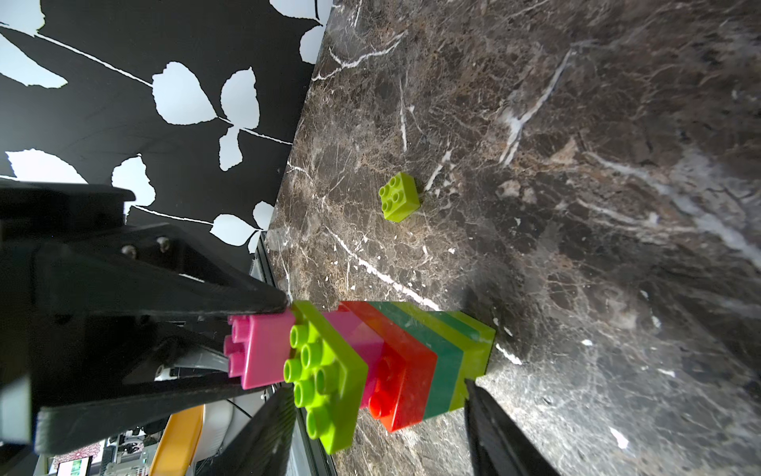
Operator: Tell me the width of the pink brick at [257, 346] in the real world. Report lengths in inches. No need to be exact. Leave out the unit.
Robot: 1
Operator: 0.61 in of clearance, enough for the lime green brick at [397, 194]?
Robot: no
